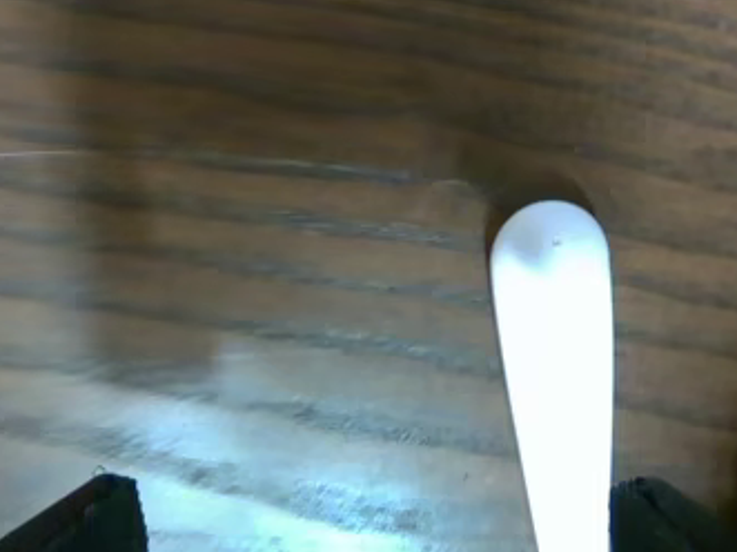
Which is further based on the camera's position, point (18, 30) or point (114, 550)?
point (18, 30)

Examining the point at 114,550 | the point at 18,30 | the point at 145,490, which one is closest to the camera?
the point at 114,550

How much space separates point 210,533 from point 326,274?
56 millimetres

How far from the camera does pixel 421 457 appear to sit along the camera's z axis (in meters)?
0.14

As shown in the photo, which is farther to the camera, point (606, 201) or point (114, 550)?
point (606, 201)

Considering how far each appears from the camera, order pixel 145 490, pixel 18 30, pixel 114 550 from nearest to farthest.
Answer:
1. pixel 114 550
2. pixel 18 30
3. pixel 145 490

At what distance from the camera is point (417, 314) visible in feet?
0.45

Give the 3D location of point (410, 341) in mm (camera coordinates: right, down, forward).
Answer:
(8, 12, 139)

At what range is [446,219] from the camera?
0.13 metres

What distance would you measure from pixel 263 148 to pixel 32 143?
3.9cm

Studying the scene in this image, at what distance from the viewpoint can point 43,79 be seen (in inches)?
4.76

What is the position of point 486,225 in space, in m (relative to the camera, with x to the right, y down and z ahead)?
(0.022, -0.009, 0.135)

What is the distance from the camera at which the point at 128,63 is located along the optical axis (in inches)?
4.80

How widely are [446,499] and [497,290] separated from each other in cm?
4.5

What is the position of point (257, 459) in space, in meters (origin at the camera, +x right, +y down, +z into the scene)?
(-0.022, 0.035, 0.140)

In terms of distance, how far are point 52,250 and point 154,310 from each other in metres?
0.02

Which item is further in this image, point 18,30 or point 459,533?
point 459,533

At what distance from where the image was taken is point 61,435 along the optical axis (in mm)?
135

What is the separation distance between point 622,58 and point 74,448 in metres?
0.12

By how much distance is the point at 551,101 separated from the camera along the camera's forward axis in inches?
5.18

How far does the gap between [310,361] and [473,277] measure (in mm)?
35

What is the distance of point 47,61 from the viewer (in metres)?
0.12

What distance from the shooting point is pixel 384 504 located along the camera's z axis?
0.15 metres
